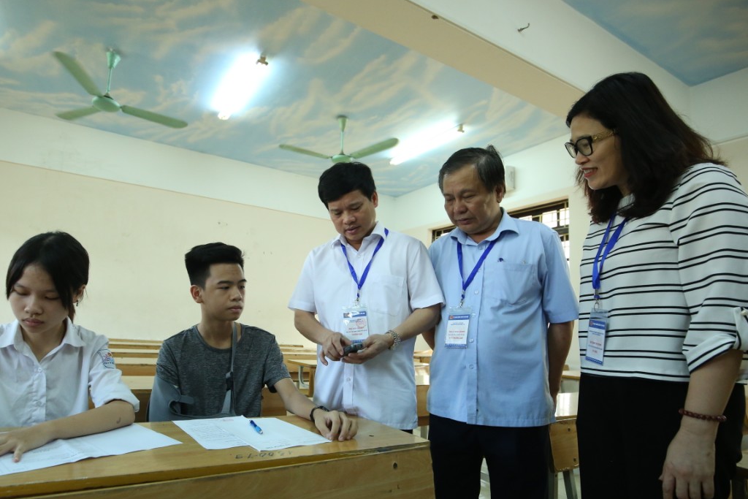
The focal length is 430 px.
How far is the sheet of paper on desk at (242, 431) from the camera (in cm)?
104.3
